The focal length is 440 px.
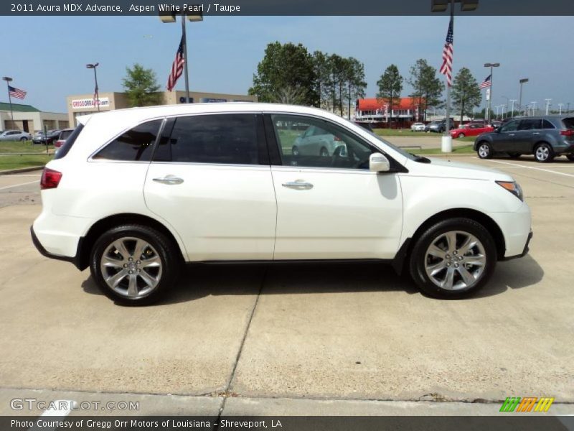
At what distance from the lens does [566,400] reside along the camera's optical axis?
106 inches

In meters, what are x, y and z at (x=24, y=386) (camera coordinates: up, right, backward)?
(-1.13, -1.73, -2.92)

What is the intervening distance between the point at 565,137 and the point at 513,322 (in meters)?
14.2

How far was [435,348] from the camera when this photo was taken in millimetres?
3301

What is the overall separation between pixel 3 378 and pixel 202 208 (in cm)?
188

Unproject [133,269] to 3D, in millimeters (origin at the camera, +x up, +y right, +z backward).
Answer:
(-495, -1405, -4051)

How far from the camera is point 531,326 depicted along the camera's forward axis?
3615mm

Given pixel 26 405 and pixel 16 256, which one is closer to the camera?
pixel 26 405

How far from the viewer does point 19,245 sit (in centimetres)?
628

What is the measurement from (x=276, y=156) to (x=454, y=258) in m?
1.89

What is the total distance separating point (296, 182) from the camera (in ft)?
12.9

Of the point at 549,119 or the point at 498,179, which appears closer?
the point at 498,179

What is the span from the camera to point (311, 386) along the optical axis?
287 cm

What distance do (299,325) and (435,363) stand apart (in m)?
1.12

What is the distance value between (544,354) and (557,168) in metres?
12.9

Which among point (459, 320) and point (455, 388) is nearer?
point (455, 388)

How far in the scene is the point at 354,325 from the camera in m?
3.68

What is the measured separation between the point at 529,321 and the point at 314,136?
2459mm

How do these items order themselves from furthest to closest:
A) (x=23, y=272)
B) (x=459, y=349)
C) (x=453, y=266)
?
(x=23, y=272) → (x=453, y=266) → (x=459, y=349)

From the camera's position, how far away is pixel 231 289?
178 inches

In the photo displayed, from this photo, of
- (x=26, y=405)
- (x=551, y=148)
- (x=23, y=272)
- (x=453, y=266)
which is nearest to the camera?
(x=26, y=405)

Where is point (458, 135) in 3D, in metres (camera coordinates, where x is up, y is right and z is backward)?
(7.40, 15.84, -41.06)

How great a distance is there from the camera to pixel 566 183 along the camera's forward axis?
10.8 meters
